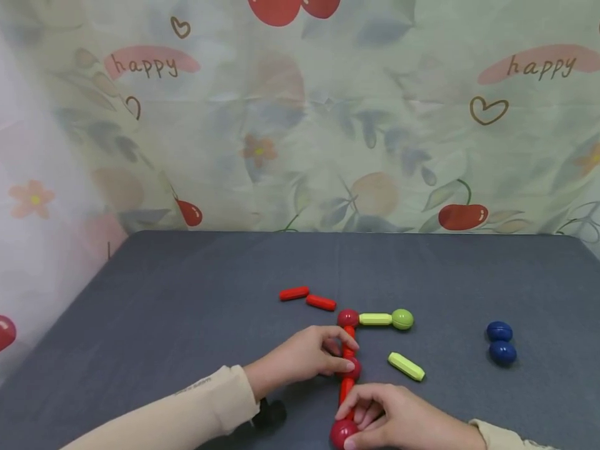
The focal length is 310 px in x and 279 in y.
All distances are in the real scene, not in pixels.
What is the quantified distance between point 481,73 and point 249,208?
0.514 metres

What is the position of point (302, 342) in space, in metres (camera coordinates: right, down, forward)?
(0.004, 0.161, 0.385)

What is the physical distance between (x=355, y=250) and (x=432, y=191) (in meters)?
0.206

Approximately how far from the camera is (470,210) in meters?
0.626

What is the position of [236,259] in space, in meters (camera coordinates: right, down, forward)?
(-0.130, 0.078, 0.653)

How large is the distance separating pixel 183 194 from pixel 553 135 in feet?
2.317

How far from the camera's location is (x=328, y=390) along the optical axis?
45.0 centimetres

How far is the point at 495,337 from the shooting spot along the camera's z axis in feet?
1.473

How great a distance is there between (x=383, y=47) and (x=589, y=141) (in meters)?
0.395

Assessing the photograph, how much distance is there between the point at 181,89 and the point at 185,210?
288 millimetres

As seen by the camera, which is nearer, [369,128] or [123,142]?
[369,128]

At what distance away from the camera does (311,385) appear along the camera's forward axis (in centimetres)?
44.4

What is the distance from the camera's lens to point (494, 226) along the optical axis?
0.652 meters

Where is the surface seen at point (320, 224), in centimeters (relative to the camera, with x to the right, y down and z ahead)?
(4.8, 0.0, 72.2)

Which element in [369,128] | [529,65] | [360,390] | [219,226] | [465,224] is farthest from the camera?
[219,226]

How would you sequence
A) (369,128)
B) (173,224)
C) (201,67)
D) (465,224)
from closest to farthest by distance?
(201,67) < (369,128) < (465,224) < (173,224)

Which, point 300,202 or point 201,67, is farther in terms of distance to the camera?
point 300,202

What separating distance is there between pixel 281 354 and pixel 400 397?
14.5 cm

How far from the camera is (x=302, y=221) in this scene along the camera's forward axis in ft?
2.378

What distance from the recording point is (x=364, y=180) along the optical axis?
639 mm

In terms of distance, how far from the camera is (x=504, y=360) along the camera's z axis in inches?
16.80

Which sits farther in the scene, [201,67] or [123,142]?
[123,142]

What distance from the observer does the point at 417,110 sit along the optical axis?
51.9 centimetres
